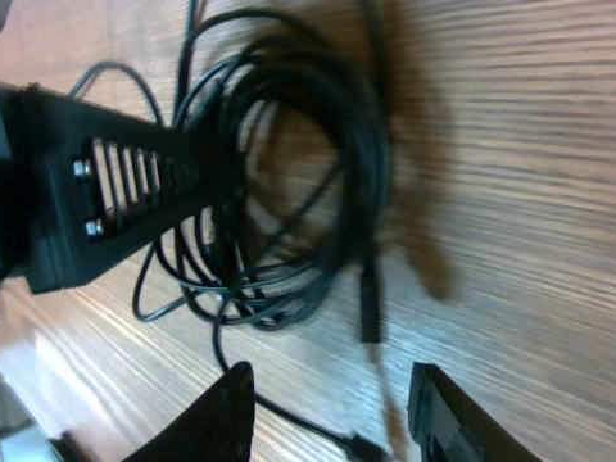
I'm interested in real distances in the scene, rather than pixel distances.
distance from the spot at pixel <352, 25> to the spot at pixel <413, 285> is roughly 10 centimeters
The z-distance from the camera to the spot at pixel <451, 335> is 14 centimeters.
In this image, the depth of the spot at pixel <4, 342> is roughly 66 centimeters.
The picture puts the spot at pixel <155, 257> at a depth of 28 centimeters.
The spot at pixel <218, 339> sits 24 centimeters from the camera.
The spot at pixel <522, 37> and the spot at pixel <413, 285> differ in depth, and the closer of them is the spot at pixel <522, 37>.
